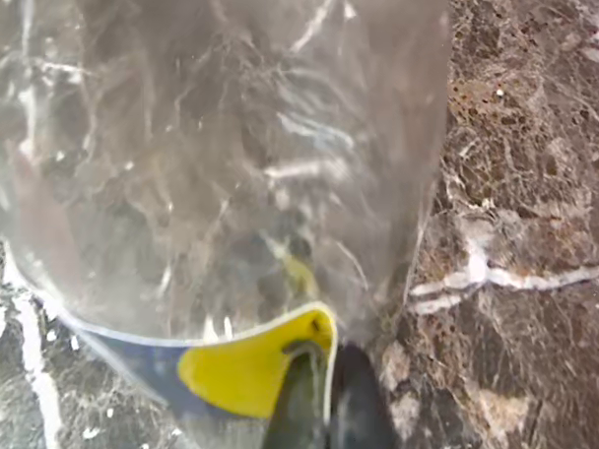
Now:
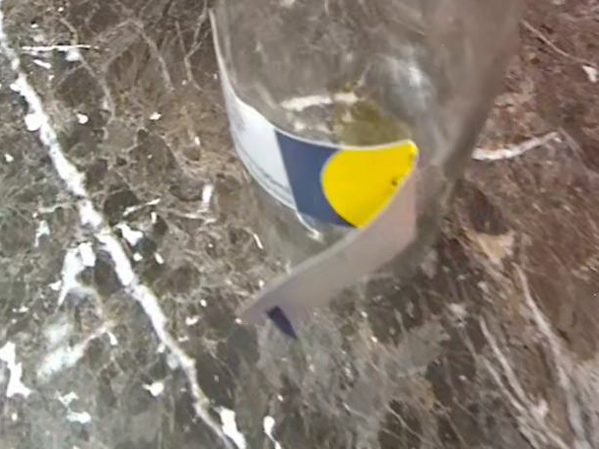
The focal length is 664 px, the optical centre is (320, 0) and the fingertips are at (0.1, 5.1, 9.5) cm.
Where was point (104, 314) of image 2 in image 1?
out of view
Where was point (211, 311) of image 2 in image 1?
[116, 426]
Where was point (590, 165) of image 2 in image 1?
out of view
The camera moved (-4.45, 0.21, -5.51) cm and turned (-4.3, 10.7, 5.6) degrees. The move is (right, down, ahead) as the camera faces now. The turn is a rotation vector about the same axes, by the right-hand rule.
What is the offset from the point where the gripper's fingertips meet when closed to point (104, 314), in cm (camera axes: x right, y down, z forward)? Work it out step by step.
Match in image 1: out of view, so can't triangulate
Depth ≈ 24.1 cm
Right of the camera ≈ -7.8 cm
Down from the camera ≈ 10.6 cm
From the fingertips = (right, down, depth) - fingertips = (-7.8, 10.6, 24.1) - (0.1, 5.1, 9.5) = (-7.9, 5.5, 14.6) cm
If I closed now, would that point be between the fingertips? no
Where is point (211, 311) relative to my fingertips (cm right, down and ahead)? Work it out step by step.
Match in image 1: (116, 426)
Lens distortion: small
Without the rotation = (116, 426) rotated by (4.3, -10.7, -5.6) degrees = (27, 410)
Shift in x = 27 - 211 = -184 px
Pixels from centre = 27 - 320 = -293 px
Depth = (focal length · move right - pixels from centre · move ahead) / shift = (664 · (-4.45) - (-293) · (-5.51)) / (-184) = (-2954.8 - 1614.43) / (-184) = -4569.23 / (-184) = 24.8 cm
Right of the camera ≈ -4.1 cm
Down from the camera ≈ 10.8 cm
From the fingertips = (right, down, depth) - fingertips = (-4.1, 10.8, 24.8) - (0.1, 5.1, 9.5) = (-4.2, 5.7, 15.3) cm
If I closed now, would that point be between the fingertips? no
